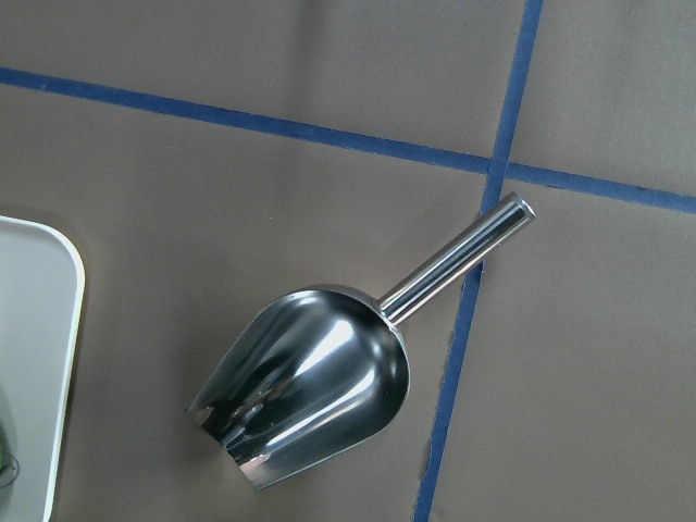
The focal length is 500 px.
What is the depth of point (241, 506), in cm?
33.6
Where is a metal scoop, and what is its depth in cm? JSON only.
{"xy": [312, 380], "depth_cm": 29.5}
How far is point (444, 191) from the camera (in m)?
0.312
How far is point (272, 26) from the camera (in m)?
0.306
